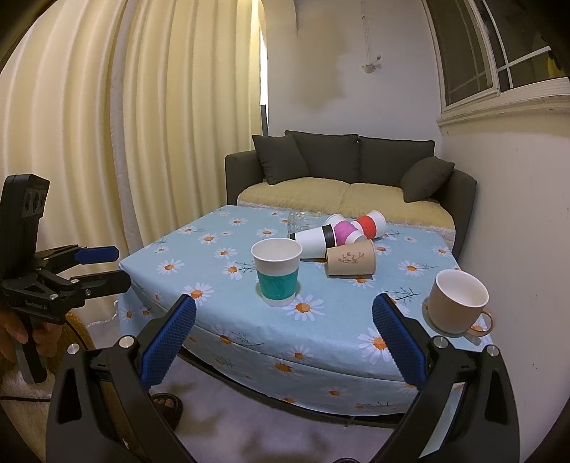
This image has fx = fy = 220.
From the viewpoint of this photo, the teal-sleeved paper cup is 12.5in away.
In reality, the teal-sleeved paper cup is 2.3in wide.
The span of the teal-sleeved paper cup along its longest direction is 4.2in.
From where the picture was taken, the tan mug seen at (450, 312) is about 8.8in away.
